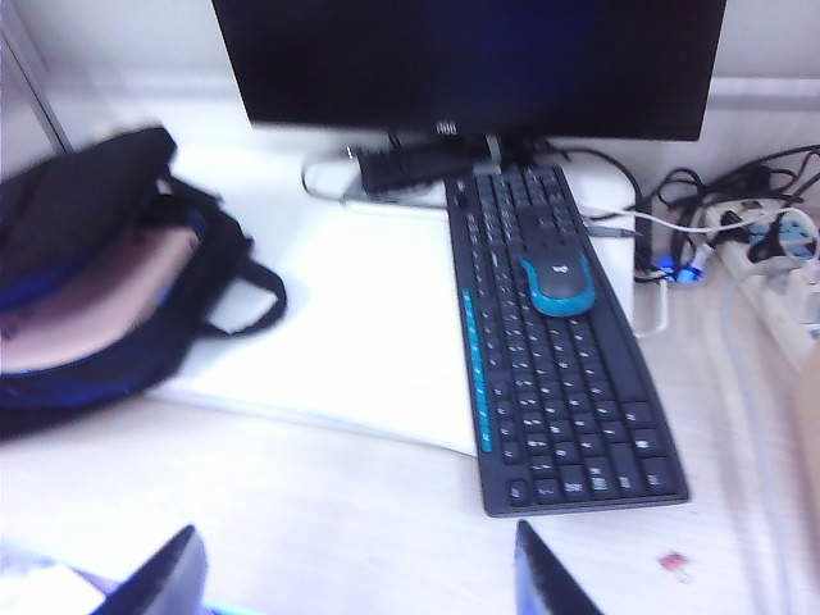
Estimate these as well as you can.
If the gripper moves 20 cm in the direction it points, is it still short of the mouse at (559, 274), or not?
=> Yep.
Looking at the image, is the mouse at (559, 274) situated on the gripper's left or right? Answer in a sentence.
=> To center on the mouse at (559, 274), the arm must translate right.
how far is the keyboard at (573, 436) in front of gripper along the direction its pointing
Round it. Answer in a sentence.
=> The approach-axis offset between the TCP and the keyboard at (573, 436) is 27 cm.
I need to line up with the keyboard at (573, 436). How far sideways? Round it. Answer in a sentence.
=> Centering the tool tip on the keyboard at (573, 436) calls for a sideways translation of 12 cm to the right.
